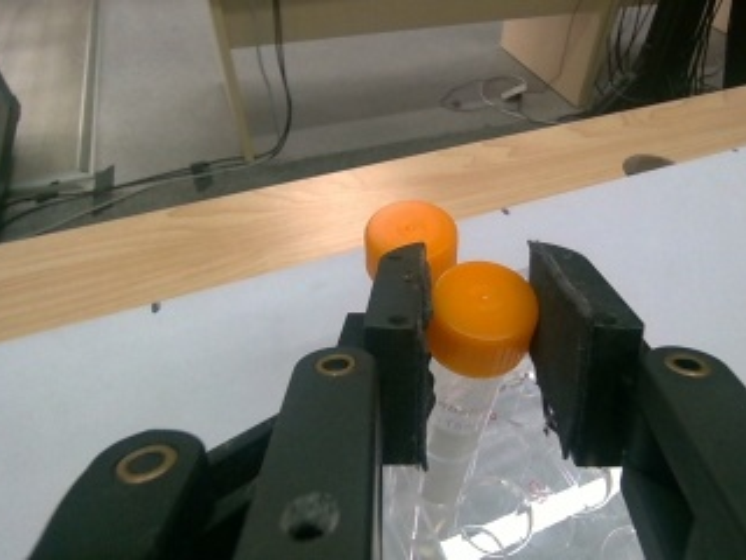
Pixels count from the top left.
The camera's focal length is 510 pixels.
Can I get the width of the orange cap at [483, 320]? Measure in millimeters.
17 mm
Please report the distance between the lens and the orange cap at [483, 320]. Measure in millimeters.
84 mm
